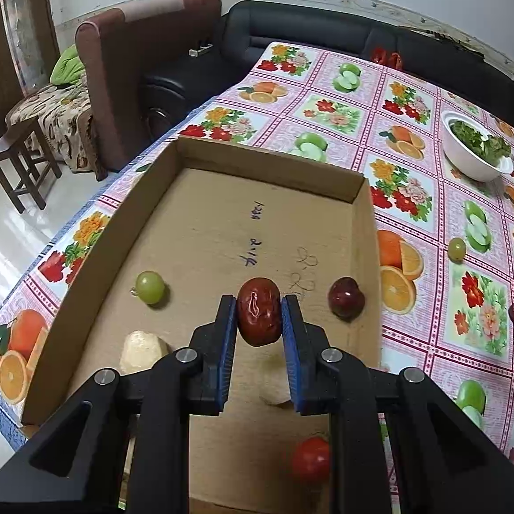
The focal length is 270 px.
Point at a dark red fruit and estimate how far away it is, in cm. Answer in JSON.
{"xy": [345, 298], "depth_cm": 18.5}
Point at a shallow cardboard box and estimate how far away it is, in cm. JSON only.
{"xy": [271, 173], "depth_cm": 27.5}
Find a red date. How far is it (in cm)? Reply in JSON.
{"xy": [259, 317], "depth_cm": 11.0}
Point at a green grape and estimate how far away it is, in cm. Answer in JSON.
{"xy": [150, 287], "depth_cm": 18.2}
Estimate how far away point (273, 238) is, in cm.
23.8
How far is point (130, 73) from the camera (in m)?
1.031
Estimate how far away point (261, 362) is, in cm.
17.2
